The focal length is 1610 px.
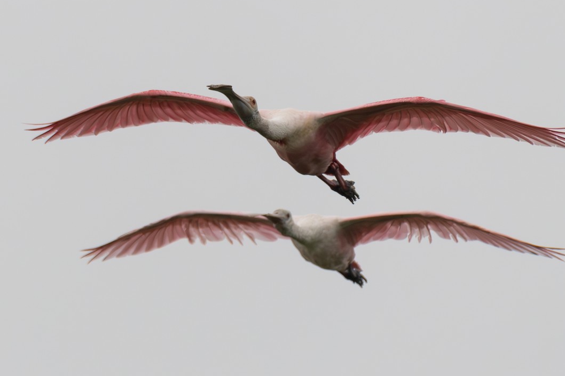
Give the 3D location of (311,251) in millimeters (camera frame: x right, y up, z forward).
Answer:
(384, -838, 21220)

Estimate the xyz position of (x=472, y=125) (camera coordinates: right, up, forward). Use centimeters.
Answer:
(255, 84, 2154)

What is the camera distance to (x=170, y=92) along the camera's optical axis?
22776mm

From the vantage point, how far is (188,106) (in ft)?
76.0

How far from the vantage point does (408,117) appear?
22.1 meters

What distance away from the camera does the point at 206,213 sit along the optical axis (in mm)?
21809

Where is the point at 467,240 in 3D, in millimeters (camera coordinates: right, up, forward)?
(2385, -677, 20820)

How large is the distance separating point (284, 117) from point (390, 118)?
1.59m

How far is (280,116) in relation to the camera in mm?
21625

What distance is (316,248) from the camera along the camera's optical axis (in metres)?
21.2

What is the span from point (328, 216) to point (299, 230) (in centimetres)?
57

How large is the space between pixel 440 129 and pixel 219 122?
3.34 meters

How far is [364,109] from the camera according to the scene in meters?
21.6

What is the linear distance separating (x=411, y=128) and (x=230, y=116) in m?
2.70

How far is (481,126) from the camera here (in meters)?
21.5

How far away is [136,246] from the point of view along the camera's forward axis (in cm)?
2235

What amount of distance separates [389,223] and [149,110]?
416 cm

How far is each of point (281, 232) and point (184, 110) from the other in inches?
130
